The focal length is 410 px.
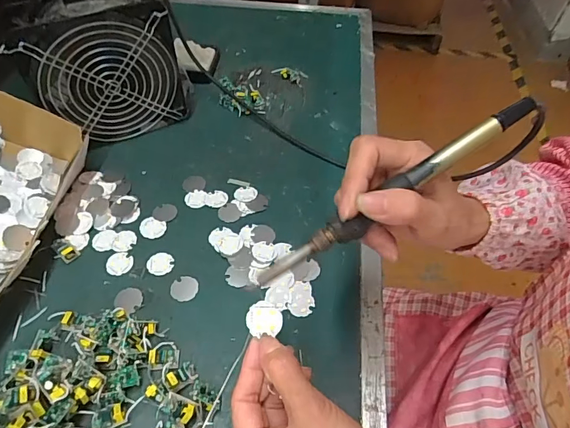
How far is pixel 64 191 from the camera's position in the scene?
1.450ft

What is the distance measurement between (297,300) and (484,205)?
0.176 meters

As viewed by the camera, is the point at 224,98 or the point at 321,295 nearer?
the point at 321,295

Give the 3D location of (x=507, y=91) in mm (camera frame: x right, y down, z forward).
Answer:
(1005, -553, 1870)

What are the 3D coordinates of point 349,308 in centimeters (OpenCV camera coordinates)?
(5.8, 8.5, 37.4)

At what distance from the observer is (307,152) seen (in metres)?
0.492

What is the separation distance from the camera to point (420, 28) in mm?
1938

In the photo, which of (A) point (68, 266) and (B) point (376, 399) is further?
(A) point (68, 266)

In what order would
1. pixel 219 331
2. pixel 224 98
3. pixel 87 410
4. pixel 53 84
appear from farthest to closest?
pixel 224 98 → pixel 53 84 → pixel 219 331 → pixel 87 410

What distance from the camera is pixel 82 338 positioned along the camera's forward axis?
1.101ft

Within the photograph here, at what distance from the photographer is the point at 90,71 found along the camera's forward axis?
0.420 metres

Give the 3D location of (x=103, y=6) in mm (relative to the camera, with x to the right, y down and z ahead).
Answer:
(-172, -196, 392)

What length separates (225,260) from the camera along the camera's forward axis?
40.1 centimetres

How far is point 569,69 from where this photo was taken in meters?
1.834

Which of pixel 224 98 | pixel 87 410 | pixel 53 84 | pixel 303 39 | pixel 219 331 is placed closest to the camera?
pixel 87 410

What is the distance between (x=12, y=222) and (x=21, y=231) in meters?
0.012

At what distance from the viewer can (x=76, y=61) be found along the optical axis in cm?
40.7

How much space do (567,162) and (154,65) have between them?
41.9 cm

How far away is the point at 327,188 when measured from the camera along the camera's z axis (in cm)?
45.9

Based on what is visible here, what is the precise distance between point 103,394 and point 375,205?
24.8cm

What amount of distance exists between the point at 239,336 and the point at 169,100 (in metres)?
0.290

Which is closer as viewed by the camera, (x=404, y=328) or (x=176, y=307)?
(x=176, y=307)

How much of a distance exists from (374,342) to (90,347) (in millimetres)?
235
